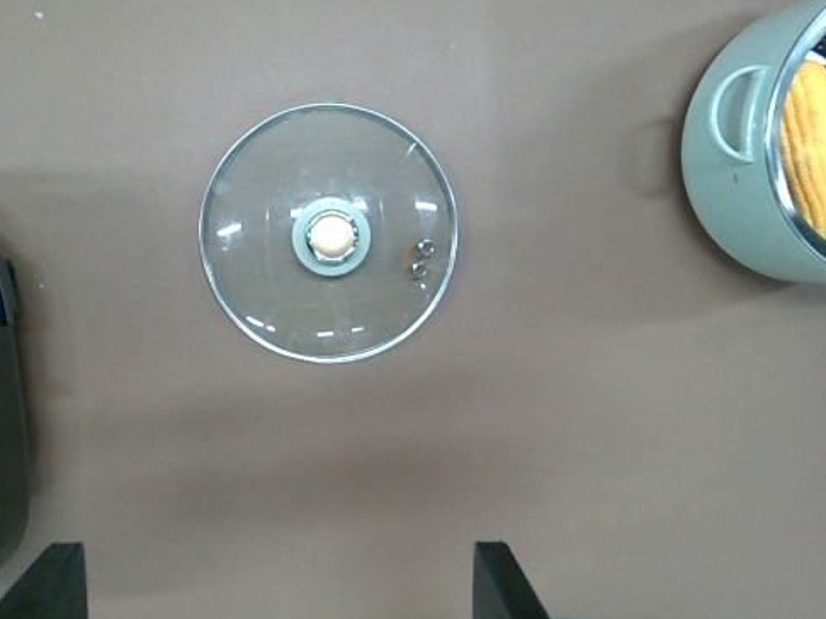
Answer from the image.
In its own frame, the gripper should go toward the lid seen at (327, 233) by 1 cm right and 9 cm up.
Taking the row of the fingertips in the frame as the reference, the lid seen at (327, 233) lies above it.
